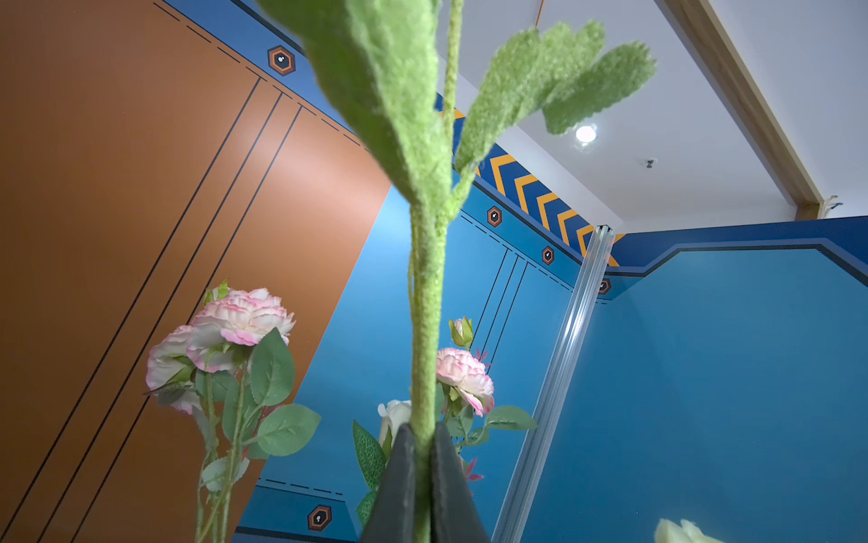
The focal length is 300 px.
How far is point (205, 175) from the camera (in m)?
0.49
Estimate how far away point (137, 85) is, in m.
0.45
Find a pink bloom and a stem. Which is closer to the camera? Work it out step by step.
Pink bloom: pixel (459, 368), depth ≈ 27.8 cm
Stem: pixel (429, 225), depth ≈ 7.3 cm
Comparison: 7.3 < 27.8
Closer to the camera: stem
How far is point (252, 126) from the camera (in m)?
0.52
